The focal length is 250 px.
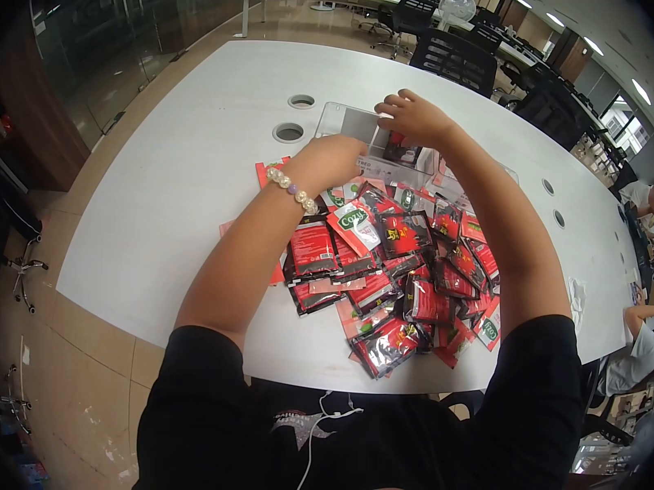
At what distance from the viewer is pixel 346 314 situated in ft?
1.091

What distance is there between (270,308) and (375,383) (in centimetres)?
17.8

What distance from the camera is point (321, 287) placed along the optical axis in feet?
1.090

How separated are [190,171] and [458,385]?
0.593 meters

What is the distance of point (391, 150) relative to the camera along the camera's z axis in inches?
17.55

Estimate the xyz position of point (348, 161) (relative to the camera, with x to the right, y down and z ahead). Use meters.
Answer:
(0.026, -0.099, 0.286)

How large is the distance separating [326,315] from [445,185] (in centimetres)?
33.4

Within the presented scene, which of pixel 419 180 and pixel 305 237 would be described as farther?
pixel 419 180

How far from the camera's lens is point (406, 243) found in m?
0.348

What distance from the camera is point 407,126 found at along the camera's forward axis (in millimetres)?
344

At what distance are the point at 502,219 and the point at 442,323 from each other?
6.97 inches

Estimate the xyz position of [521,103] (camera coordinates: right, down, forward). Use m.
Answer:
(1.224, -0.889, 1.019)

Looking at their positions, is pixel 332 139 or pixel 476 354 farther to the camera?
pixel 476 354

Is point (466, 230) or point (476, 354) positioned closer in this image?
point (476, 354)

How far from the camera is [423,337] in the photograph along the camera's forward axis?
0.319 metres

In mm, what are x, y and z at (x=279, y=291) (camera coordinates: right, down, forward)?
(-64, 64, 332)

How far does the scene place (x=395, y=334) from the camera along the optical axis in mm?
316

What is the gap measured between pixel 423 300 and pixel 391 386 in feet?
0.429

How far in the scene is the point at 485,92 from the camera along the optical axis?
819 millimetres

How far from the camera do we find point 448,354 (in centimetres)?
32.2

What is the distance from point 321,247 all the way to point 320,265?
2.9 centimetres

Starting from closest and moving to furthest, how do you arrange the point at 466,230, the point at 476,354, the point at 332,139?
the point at 332,139, the point at 476,354, the point at 466,230

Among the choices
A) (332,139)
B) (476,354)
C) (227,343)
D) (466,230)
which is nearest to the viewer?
(227,343)
